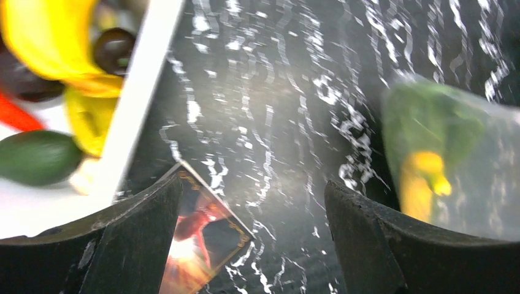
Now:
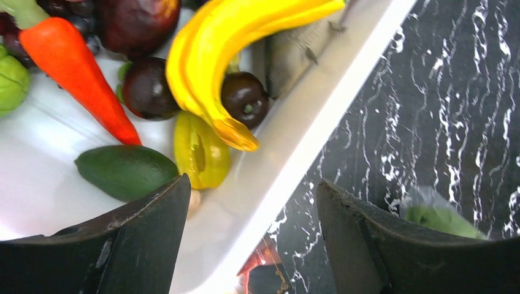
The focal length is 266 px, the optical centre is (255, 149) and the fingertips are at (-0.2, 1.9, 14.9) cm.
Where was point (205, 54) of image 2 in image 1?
[29, 8]
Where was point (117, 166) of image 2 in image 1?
[16, 153]
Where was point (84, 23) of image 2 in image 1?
out of view
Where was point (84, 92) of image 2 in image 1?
out of view
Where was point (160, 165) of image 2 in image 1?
[56, 140]
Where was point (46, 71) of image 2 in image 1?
out of view
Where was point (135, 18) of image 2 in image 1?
out of view
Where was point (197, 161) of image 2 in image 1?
[93, 128]
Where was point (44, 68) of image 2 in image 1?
out of view
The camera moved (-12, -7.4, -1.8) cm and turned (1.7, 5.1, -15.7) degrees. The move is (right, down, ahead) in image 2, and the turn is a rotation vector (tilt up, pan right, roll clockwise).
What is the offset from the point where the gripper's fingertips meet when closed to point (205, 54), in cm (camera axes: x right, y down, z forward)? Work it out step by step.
In image 1: (29, 8)
Lens distortion: small
Without the rotation = (29, 8) rotated by (-1.7, -5.1, 15.7) degrees = (40, -54)
Disparity in x = 40 − 205 = -165 px
Pixels from centre = 40 − 255 = -215 px
Depth = (focal length × move right − pixels from centre × move ahead) / disparity = (266 × (-12) − (-215) × (-1.8)) / (-165) = (-3192 − 387) / (-165) = -3579 / (-165) = 21.7 cm
Right of the camera = (x − centre x) × depth / focal length = (205 − 255) × 21.7 / 266 = -4.1 cm
Down from the camera = (y − centre y) × depth / focal length = (54 − 149) × 21.7 / 266 = -7.8 cm
From the fingertips = (right, down, depth) − fingertips = (-4.1, -7.8, 21.7) − (-0.2, 1.9, 14.9) = (-3.9, -9.7, 6.8) cm
Would the fingertips close on that exact spot? no
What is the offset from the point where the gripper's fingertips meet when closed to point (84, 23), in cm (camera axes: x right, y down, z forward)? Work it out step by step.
In image 1: out of view, so can't triangulate
Depth ≈ 23.4 cm
Right of the camera ≈ -15.3 cm
Down from the camera ≈ -11.3 cm
From the fingertips = (right, down, depth) − fingertips = (-15.3, -11.3, 23.4) − (-0.2, 1.9, 14.9) = (-15.1, -13.2, 8.5) cm
Would the fingertips close on that exact spot? no
